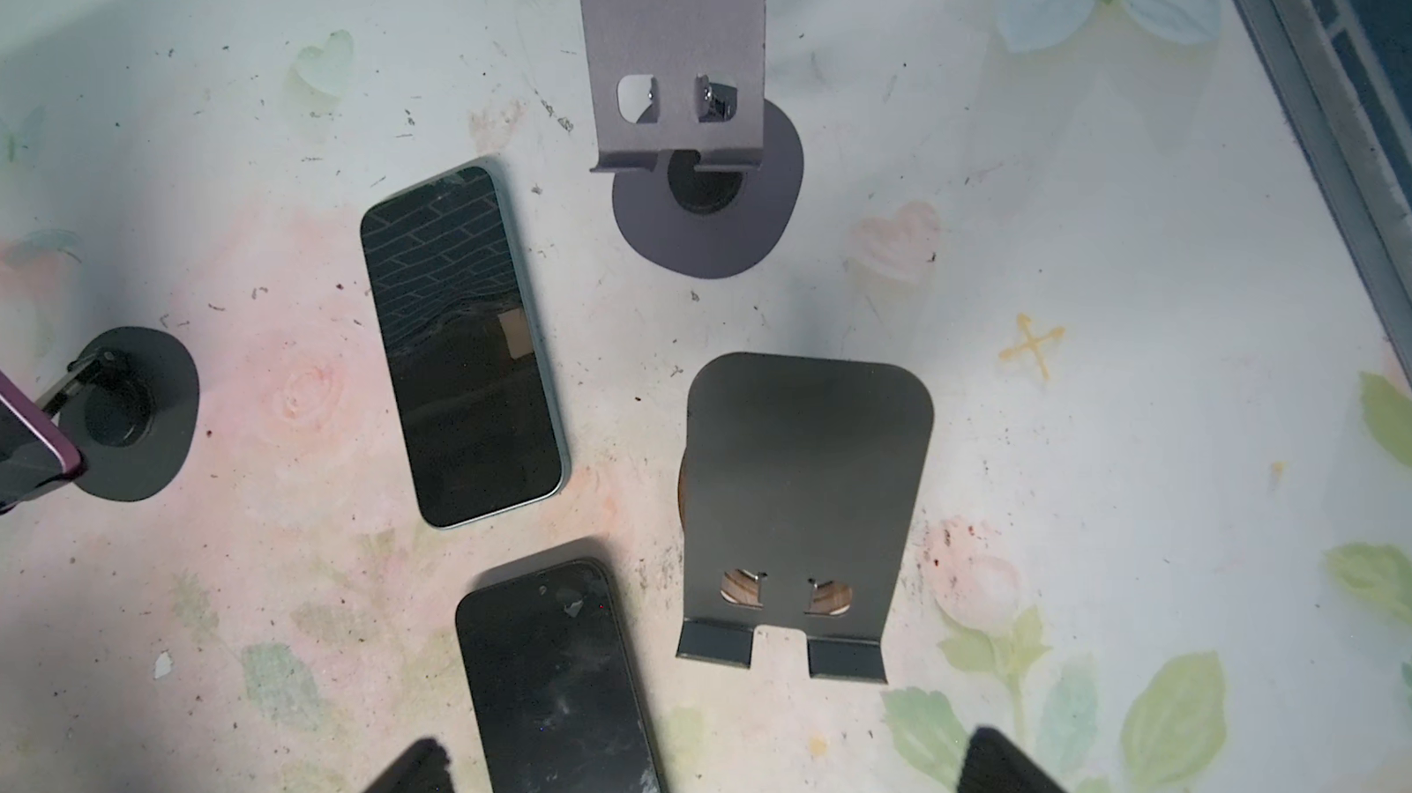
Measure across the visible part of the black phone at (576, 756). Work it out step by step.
Physical size ~ 6.9 cm
Edge pixels: (490, 776), (647, 740)
Size in pixels = sqrt((647 - 490)**2 + (776 - 740)**2) = 161 px
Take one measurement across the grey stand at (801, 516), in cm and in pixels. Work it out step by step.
Physical size ~ 6.7 cm
Edge pixels: (684, 507), (909, 525)
Size in pixels = sqrt((909 - 684)**2 + (525 - 507)**2) = 226 px
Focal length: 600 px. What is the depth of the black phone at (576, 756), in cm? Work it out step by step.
Distance = focal length * physical size / size in pixels = 600 * 6.9 / 161 = 25.7 cm
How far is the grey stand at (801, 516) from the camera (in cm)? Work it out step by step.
Distance = focal length * physical size / size in pixels = 600 * 6.7 / 226 = 17.8 cm
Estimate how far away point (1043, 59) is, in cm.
25.1
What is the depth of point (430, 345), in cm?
27.1
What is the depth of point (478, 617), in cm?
25.6
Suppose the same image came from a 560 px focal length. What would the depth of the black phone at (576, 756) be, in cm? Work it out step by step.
Distance = focal length * physical size / size in pixels = 560 * 6.9 / 161 = 24.0 cm
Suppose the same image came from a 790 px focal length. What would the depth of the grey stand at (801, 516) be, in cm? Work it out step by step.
Distance = focal length * physical size / size in pixels = 790 * 6.7 / 226 = 23.4 cm
